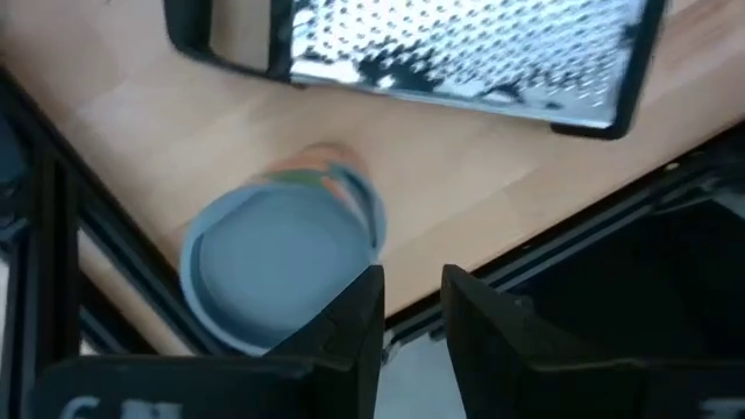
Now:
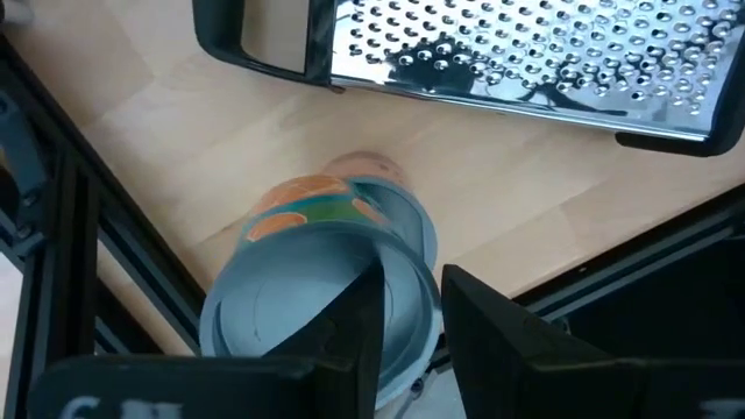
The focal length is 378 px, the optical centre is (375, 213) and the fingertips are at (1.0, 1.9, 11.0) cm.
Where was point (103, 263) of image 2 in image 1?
[83, 251]
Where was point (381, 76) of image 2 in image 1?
[337, 74]
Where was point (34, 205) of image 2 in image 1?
[15, 195]
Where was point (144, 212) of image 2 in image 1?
[121, 202]
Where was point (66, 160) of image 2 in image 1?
[45, 154]
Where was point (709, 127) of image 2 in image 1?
[613, 116]
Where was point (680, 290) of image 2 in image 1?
[611, 261]
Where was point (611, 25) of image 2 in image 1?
[526, 30]
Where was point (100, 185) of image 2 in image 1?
[78, 178]
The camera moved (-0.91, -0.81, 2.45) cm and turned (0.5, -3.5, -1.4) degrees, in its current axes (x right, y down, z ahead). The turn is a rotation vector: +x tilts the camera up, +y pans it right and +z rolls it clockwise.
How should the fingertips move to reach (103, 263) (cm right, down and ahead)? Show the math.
Same point in image 1: (83, 251)
Lens distortion: small
With the camera's turn undone = (83, 251) rotated by (-0.5, 3.5, 1.4) degrees = (117, 246)
Shift in y = 246 - 263 = -17 px
Pixels from centre = 246 - 213 = 33 px
Depth = (focal length * move down - pixels from centre * move ahead) / shift = (378 * (-0.81) - 33 * 2.45) / (-17) = (-306.18 - 80.85) / (-17) = -387.03 / (-17) = 22.8 cm
Right of the camera ≈ -16.7 cm
Down from the camera ≈ 3.0 cm
From the fingertips = (right, down, depth) - fingertips = (-16.7, 3.0, 22.8) - (1.0, 1.9, 11.0) = (-17.7, 1.1, 11.8) cm
Would the fingertips close on that exact spot? no
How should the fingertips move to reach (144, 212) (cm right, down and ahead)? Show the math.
Same point in image 1: (121, 202)
Lens distortion: small
With the camera's turn undone = (121, 202) rotated by (-0.5, 3.5, 1.4) degrees = (154, 200)
Shift in y = 200 - 212 = -12 px
Pixels from centre = 200 - 213 = -13 px
Depth = (focal length * move down - pixels from centre * move ahead) / shift = (378 * (-0.81) - (-13) * 2.45) / (-12) = (-306.18 - (-31.85)) / (-12) = -274.33 / (-12) = 22.9 cm
Right of the camera ≈ -14.2 cm
Down from the camera ≈ -0.1 cm
From the fingertips = (right, down, depth) - fingertips = (-14.2, -0.1, 22.9) - (1.0, 1.9, 11.0) = (-15.2, -2.0, 11.9) cm
Would the fingertips close on that exact spot? no
